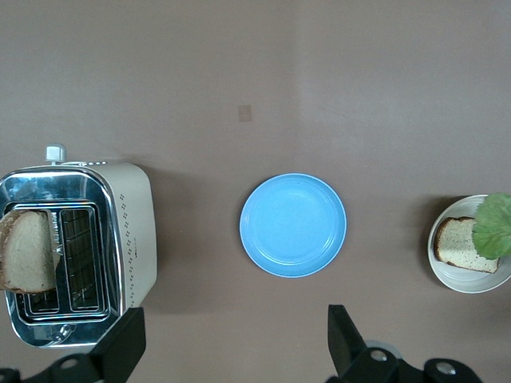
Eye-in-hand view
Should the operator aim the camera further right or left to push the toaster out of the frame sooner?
Right
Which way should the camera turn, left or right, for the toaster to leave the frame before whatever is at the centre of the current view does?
Right
